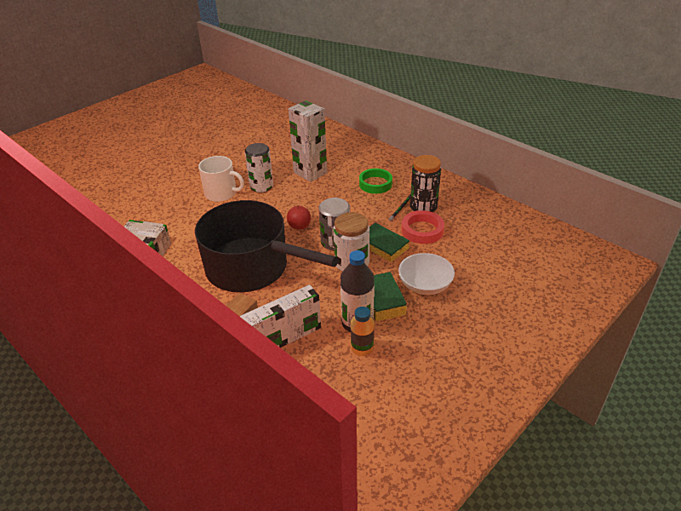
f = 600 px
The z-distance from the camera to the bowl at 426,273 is one hundred thirty-nine centimetres.
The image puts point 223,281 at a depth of one hundred thirty-five centimetres.
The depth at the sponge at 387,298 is one hundred twenty-nine centimetres.
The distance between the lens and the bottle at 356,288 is one hundred eighteen centimetres.
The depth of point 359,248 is one hundred thirty-five centimetres.
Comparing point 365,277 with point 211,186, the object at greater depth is point 211,186.
